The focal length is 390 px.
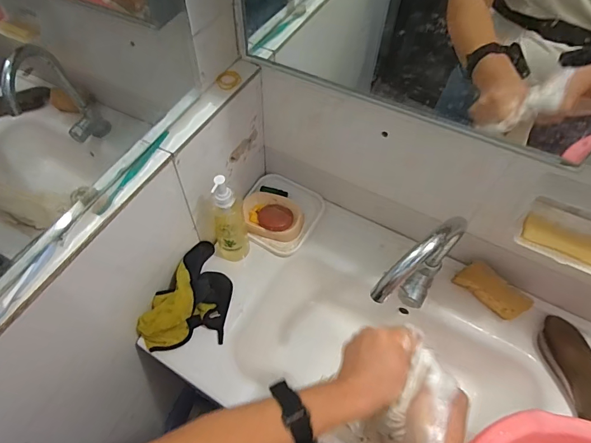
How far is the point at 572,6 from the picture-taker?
717 mm

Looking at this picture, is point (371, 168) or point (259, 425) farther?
point (371, 168)

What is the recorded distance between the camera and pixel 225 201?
0.652 m

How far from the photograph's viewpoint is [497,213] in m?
0.646

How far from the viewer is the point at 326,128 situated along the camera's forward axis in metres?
0.802

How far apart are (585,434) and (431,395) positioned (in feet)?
1.007

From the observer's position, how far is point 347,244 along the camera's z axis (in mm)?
860

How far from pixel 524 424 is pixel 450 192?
35.5cm

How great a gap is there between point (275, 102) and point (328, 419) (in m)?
0.617

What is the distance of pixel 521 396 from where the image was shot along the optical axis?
0.712m

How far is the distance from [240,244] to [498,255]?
0.496 meters

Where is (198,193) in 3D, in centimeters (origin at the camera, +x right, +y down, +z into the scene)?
(-17.4, -5.0, 67.8)

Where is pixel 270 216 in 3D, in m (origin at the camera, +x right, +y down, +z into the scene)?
(-0.055, -0.010, 0.802)

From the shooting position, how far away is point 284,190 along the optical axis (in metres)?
0.864

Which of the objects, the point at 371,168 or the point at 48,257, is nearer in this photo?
the point at 48,257

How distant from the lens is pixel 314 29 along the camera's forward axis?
0.856 meters

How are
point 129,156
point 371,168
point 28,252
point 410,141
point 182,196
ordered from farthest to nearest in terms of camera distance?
point 371,168 > point 410,141 > point 182,196 > point 129,156 > point 28,252

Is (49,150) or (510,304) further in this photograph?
(49,150)

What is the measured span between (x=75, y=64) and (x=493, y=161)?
876 millimetres

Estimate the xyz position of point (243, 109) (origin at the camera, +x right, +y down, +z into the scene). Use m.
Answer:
(-0.093, -0.199, 0.685)

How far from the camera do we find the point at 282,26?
28.66 inches

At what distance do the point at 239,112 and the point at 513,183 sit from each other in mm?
446

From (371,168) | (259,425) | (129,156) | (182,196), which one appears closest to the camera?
(259,425)
